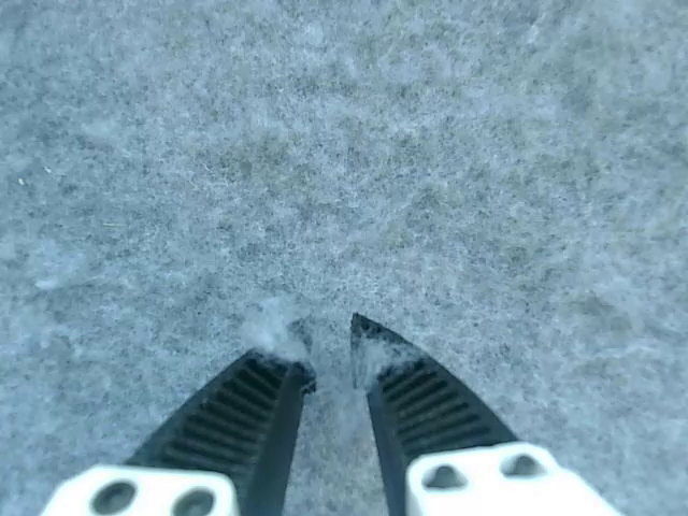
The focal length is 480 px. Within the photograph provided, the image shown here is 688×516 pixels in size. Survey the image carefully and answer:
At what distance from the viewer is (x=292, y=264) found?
0.136m

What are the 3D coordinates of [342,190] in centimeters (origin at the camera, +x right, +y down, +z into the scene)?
(-0.1, -1.9, 13.6)

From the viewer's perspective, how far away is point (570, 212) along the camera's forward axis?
13.0 cm

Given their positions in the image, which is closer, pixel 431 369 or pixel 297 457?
pixel 431 369

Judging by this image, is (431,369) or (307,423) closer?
(431,369)

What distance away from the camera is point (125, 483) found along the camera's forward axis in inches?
2.85

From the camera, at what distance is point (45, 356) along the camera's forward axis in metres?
0.141

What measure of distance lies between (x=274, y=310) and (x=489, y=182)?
0.226 feet

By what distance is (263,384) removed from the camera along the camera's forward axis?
0.107 metres

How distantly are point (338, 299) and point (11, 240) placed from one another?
0.099m

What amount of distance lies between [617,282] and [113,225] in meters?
0.141

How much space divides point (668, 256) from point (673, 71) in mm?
50

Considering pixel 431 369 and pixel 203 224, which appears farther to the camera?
pixel 203 224

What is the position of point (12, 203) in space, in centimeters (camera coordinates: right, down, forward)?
(-10.0, -1.6, 14.6)

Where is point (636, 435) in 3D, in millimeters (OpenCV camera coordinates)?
(75, 46, 125)

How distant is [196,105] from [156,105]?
0.040 feet

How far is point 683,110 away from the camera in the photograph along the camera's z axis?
129mm

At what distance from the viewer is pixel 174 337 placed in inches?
5.43

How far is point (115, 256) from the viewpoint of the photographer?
0.141m

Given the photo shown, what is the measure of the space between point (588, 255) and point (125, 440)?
0.448 ft

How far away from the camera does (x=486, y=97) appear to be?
0.134m
